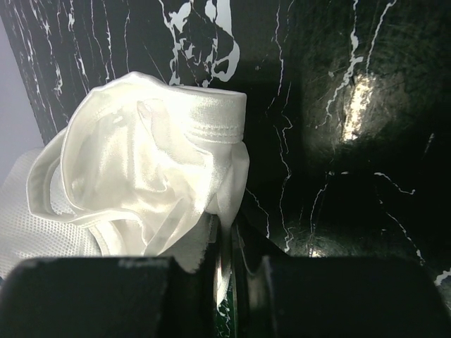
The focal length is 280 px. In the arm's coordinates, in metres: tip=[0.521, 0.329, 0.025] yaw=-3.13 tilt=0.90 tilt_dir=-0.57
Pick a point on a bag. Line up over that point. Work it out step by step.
Bag: at (149, 155)
Spot straight below the gripper: (239, 200)
Offset right in the image: about -0.041 m
Offset up in the image: about 0.024 m
Image right, in the arm's axes = (cos(yaw), sin(yaw)) = (cos(-3.13), sin(-3.13)) = (-1.000, -0.012)
Image up, in the arm's axes = (-sin(yaw), cos(yaw)) = (0.012, -1.000)
Move = offset right * image right + offset up * image up = -0.041 * (-1.000, -0.012) + 0.024 * (0.012, -1.000) = (0.041, -0.024) m
Target = tip + move = (0.521, 0.329) + (0.041, -0.024) = (0.562, 0.305) m
Length of the move = sqrt(0.041^2 + (-0.024)^2) = 0.048 m
Lined up before the move (within 0.02 m)? 0.048 >= 0.02, so no
